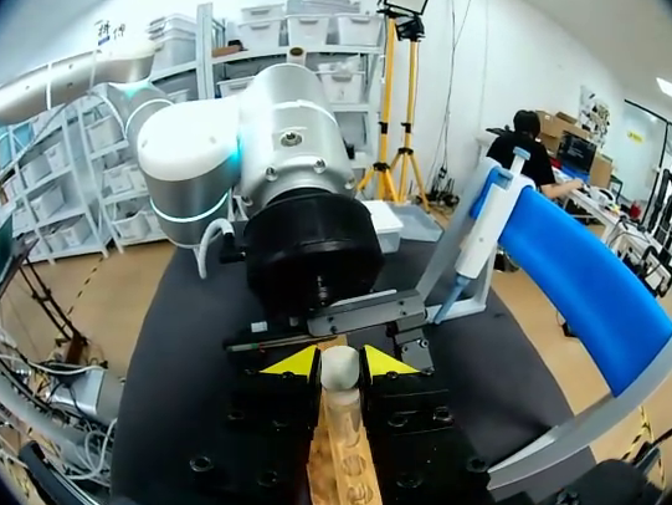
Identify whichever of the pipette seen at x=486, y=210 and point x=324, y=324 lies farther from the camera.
The pipette seen at x=486, y=210.

